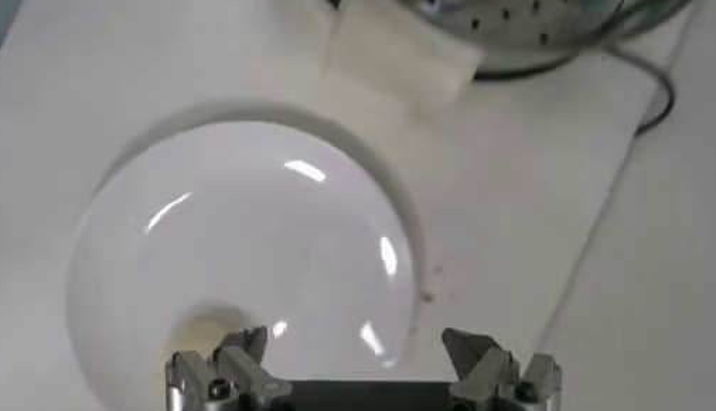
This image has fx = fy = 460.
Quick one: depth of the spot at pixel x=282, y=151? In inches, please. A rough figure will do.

17

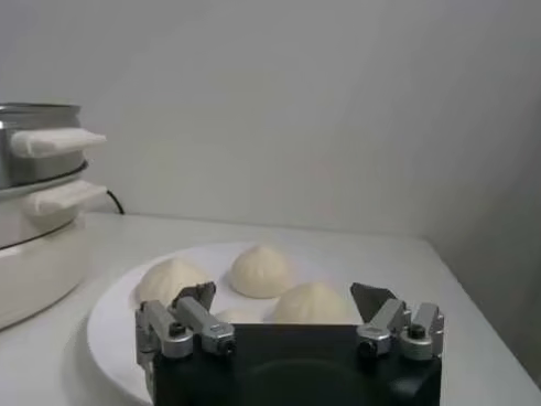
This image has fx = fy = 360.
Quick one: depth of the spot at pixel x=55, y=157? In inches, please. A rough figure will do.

14

